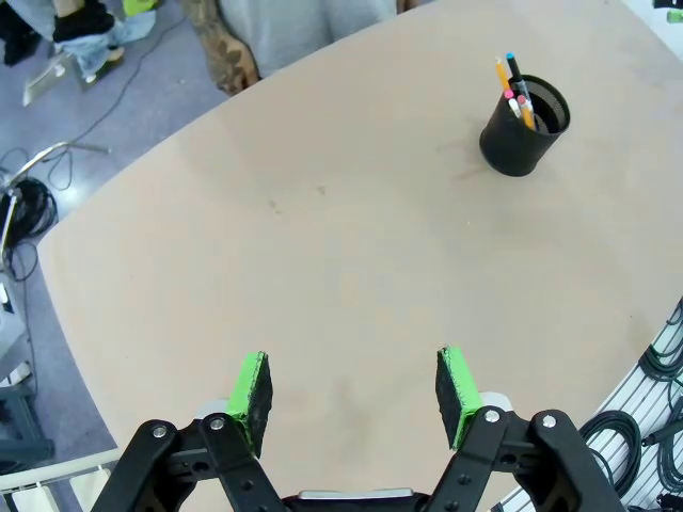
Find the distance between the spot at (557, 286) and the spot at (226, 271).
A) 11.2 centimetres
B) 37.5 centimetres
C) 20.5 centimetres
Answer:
B
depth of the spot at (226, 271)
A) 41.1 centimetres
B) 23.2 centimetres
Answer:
A
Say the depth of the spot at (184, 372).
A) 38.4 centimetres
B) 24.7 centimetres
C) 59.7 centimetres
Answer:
A
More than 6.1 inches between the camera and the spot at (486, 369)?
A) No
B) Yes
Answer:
B
